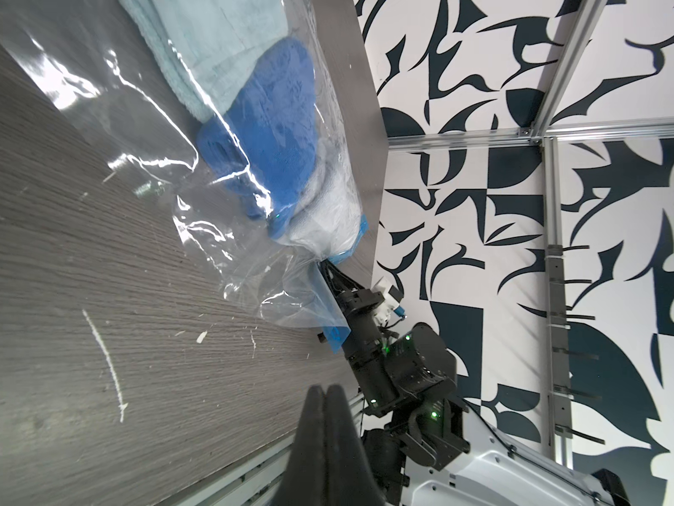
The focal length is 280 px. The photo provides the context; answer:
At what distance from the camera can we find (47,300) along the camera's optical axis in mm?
140

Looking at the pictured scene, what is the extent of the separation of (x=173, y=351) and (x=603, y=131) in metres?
1.07

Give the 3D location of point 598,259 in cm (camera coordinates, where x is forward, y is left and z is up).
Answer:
(72.5, -62.9, -1.3)

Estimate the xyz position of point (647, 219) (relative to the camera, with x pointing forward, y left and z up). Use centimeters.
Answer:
(71.6, -73.6, 7.4)

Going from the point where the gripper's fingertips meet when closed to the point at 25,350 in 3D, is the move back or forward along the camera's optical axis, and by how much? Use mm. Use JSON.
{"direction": "forward", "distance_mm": 37}

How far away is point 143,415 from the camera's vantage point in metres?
0.20

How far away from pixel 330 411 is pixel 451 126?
963mm

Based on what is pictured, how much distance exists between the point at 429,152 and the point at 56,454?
3.296 ft

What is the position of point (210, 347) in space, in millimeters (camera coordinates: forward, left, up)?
(251, 115, -79)

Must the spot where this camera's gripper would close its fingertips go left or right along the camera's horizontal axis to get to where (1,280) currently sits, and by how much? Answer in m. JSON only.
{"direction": "left", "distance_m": 0.152}

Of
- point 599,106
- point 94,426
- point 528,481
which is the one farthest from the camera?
point 599,106

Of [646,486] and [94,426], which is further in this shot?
[646,486]

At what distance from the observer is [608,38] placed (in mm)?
583

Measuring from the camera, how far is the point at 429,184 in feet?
3.01

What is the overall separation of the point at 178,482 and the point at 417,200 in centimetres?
85.4

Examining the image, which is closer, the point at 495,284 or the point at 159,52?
the point at 159,52

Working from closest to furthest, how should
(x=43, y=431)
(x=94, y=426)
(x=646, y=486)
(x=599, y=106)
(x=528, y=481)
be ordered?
(x=43, y=431) < (x=94, y=426) < (x=528, y=481) < (x=646, y=486) < (x=599, y=106)

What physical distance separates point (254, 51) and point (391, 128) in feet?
2.67

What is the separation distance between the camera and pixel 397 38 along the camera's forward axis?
0.64 metres

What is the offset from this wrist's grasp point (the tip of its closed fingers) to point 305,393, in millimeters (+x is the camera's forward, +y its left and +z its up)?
(351, 45, -158)

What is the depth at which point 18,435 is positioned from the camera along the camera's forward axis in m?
0.13

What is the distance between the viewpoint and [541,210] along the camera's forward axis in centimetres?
79.1

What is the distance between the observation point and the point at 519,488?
34.5 cm

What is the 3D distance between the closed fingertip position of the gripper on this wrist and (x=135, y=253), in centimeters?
16.2

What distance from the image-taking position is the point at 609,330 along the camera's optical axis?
2.243ft

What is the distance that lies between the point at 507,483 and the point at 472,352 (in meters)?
0.44

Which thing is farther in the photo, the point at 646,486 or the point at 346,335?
the point at 646,486
